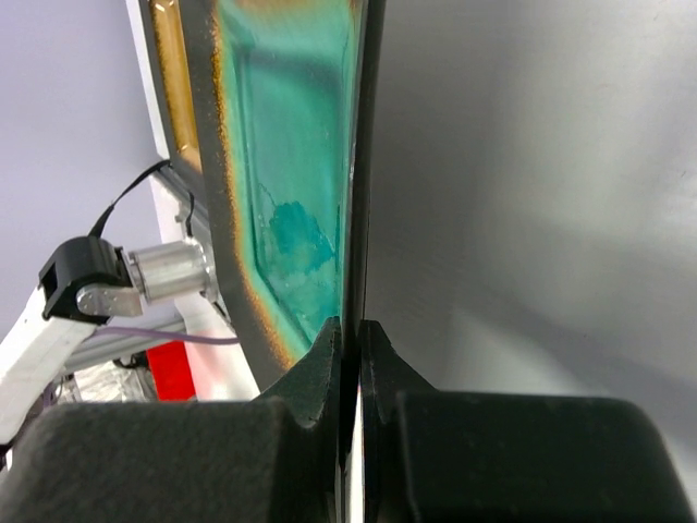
**Question:** Depth estimate for the spot at x=482, y=29, please. Use mm. Roughly is fine. Digits only.
**Answer:** 135

**Question:** So how far away from us is the spot at x=77, y=194 in this picture? Use mm. Roughly is fine. Digits only.
**Answer:** 676

**Question:** How far off is the spot at x=583, y=72 from whoever took this picture? Use mm. Roughly is fine. Digits only.
**Answer:** 113

**Question:** In this picture, how far from the camera is the spot at x=669, y=210? Use mm. Roughly is fine. Digits only.
**Answer:** 105

**Question:** What distance is there between the spot at x=452, y=77 and the spot at x=655, y=360? Use mm. Roughly is fine. Digits only.
**Answer:** 109

**Question:** what's the real distance the spot at x=77, y=194 to the spot at x=482, y=29
Use mm. Roughly is fine. Digits only.
**Answer:** 725

